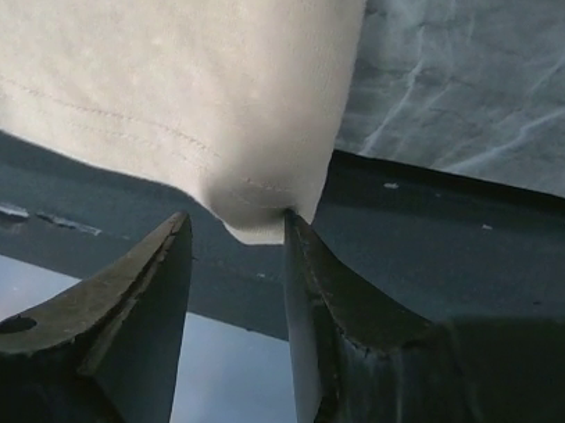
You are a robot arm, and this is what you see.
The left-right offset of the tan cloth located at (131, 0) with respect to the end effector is 2.3 cm left.
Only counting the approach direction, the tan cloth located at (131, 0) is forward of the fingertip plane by 2.6 cm.
